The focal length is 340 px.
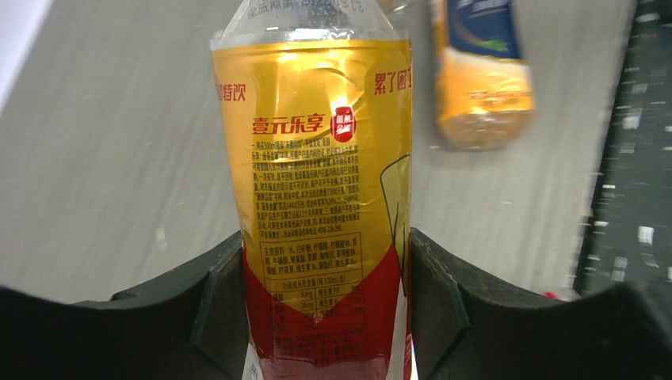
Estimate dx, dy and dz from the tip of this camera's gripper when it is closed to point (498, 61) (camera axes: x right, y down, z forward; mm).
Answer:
(125, -115, 105)

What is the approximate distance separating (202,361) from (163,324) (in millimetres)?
25

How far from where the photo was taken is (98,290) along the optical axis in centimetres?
36.8

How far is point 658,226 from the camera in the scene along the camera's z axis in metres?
0.26

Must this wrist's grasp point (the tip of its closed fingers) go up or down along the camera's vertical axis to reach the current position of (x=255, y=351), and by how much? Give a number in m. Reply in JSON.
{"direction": "down", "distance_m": 0.035}

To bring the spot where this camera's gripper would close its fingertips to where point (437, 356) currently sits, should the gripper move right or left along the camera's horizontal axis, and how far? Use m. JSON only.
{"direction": "right", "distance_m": 0.032}

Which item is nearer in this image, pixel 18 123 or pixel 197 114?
pixel 197 114

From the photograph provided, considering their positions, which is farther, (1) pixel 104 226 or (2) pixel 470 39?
(1) pixel 104 226

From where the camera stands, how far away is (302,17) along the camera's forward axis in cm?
8.3

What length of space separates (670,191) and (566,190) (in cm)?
6.9

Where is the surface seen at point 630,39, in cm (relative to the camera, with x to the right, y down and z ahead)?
(25.2, -13.0, 29.0)

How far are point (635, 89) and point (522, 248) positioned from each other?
16.2cm

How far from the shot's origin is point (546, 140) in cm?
28.9

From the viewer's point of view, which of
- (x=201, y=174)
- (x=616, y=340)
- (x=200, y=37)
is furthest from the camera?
(x=200, y=37)

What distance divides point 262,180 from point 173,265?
1.023ft

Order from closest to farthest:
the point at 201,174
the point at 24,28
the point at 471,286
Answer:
the point at 471,286 → the point at 201,174 → the point at 24,28

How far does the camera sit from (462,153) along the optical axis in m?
0.30

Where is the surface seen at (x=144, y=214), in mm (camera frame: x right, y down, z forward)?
(-210, 26, 374)

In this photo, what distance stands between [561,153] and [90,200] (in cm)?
49.1

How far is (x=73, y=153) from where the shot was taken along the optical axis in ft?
1.38

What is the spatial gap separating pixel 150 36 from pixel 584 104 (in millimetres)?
483

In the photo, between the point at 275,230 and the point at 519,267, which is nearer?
the point at 275,230

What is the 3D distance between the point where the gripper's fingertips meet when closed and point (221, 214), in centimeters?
23.1

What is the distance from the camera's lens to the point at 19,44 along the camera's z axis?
487mm

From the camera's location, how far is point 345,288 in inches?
3.99

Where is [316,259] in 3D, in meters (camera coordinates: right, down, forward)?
(-0.005, 0.019, 0.097)

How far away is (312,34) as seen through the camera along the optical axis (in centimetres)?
8.2
